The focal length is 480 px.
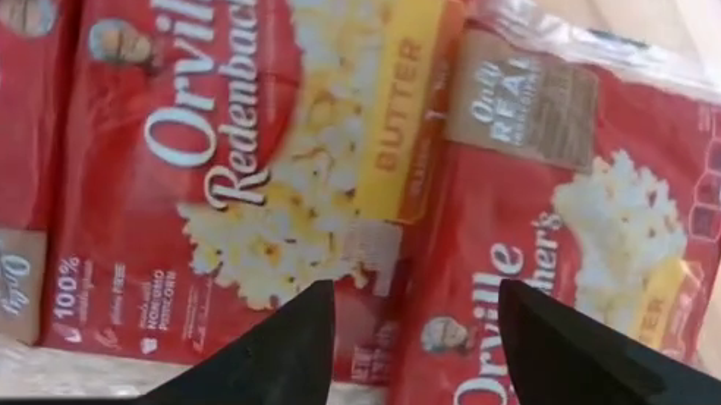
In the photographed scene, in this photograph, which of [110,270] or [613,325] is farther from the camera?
[613,325]

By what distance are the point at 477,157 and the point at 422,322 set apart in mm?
49

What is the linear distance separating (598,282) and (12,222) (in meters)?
0.165

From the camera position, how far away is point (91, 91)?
122 mm

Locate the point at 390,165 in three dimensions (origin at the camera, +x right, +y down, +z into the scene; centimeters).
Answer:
(0.9, -1.0, 13.4)

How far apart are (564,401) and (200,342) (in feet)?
0.316

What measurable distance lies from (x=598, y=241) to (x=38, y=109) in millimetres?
158

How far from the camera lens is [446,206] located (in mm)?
133

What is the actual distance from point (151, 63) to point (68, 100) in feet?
0.076

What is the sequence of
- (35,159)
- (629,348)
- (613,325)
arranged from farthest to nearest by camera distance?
(613,325)
(35,159)
(629,348)

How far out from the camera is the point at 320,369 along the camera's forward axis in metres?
0.087

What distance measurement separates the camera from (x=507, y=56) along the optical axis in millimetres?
134

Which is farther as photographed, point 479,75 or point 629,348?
point 479,75

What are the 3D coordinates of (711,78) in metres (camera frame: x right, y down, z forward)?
(0.114, -0.040, 0.150)

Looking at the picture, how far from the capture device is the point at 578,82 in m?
0.139

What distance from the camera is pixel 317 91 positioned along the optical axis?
12.9 cm

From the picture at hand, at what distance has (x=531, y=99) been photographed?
135mm

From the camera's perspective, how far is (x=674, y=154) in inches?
5.72

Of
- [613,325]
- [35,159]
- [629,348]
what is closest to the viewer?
[629,348]

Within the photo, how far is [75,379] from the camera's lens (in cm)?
13.7

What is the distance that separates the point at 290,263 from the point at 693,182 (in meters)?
0.128

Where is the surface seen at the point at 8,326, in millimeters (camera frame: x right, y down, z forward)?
(-93, 33, 128)
